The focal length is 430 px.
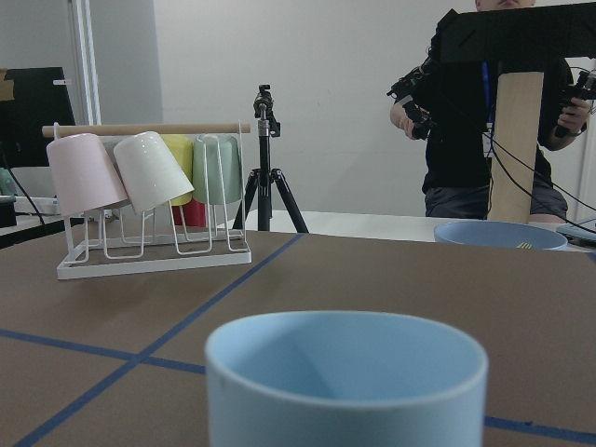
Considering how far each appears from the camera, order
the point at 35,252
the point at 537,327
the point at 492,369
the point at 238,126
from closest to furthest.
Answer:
the point at 492,369
the point at 537,327
the point at 238,126
the point at 35,252

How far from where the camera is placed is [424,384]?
6.58 inches

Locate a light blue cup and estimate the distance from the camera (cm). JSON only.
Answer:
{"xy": [345, 373], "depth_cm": 17.6}

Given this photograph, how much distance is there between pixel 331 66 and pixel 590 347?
2337 millimetres

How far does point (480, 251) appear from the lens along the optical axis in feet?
1.913

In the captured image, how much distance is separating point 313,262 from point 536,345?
10.88 inches

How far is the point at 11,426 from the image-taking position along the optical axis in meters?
0.255

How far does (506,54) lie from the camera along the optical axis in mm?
1068

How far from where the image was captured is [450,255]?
571 millimetres

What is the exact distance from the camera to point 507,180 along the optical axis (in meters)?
1.119

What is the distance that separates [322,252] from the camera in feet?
1.930

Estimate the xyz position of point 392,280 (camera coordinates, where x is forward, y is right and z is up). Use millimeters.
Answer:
(481, 104, -61)

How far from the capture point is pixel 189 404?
0.273 m

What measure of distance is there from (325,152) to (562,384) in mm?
2338

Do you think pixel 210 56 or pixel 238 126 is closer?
pixel 238 126

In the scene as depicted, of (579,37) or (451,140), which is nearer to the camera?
(579,37)

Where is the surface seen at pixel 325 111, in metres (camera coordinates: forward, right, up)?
(2.511, 0.156, 0.665)

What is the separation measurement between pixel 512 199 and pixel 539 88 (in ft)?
0.914
